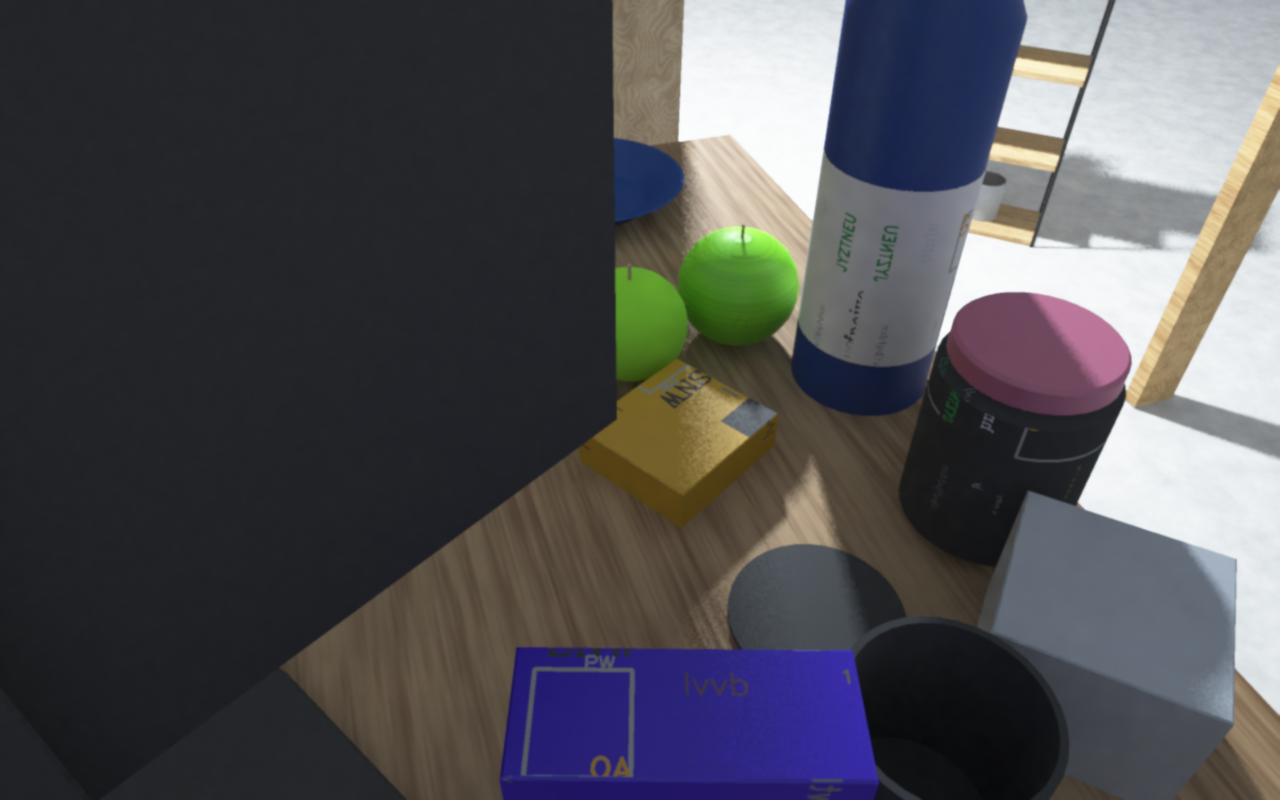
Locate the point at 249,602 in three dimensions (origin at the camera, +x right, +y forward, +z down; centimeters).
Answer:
(-12.6, 29.5, 6.5)

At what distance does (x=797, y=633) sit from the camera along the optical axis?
445 millimetres

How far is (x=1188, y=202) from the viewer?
2582 millimetres

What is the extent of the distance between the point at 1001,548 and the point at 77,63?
43.3 centimetres

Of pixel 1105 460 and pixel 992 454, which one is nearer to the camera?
pixel 992 454

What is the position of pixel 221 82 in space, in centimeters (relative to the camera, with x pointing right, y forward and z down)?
(-9.8, 21.4, -7.4)

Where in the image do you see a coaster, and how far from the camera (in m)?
(808,600), 0.460 m

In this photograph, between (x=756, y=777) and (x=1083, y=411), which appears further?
(x=1083, y=411)

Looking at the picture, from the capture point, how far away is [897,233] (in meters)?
0.49

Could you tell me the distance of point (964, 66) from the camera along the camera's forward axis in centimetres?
42.8

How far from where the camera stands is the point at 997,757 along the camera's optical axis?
1.202 feet

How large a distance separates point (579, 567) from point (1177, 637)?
0.27m

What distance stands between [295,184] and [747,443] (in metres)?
0.33

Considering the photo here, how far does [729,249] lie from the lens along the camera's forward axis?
0.58 metres

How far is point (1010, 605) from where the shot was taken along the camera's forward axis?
37.5 centimetres

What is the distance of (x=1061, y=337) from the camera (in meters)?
0.43

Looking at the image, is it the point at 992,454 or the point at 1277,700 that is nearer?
the point at 992,454

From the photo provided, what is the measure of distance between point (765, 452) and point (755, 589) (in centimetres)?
10.3
